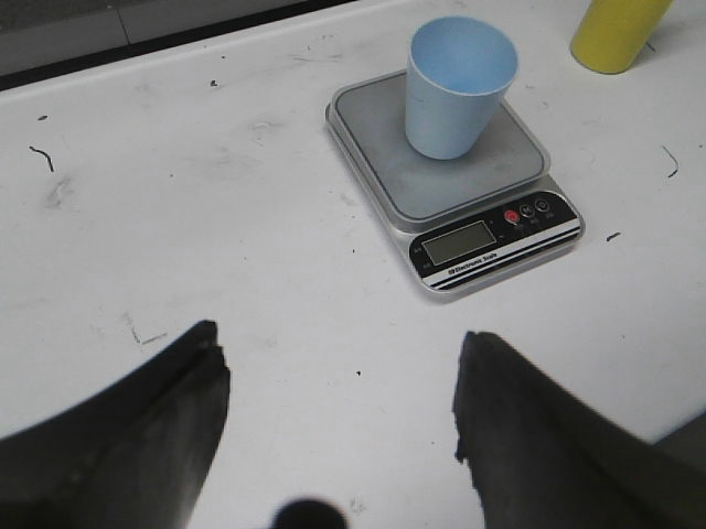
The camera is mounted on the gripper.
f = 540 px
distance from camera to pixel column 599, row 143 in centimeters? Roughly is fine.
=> 50 cm
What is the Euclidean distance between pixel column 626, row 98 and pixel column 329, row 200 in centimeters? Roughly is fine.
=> 31 cm
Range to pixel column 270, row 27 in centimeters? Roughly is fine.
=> 55 cm
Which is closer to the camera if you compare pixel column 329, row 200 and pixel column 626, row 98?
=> Pixel column 329, row 200
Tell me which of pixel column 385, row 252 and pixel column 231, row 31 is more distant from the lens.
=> Pixel column 231, row 31
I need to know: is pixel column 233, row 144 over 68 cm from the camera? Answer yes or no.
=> No
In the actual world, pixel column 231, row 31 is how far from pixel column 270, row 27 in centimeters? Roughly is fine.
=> 4 cm
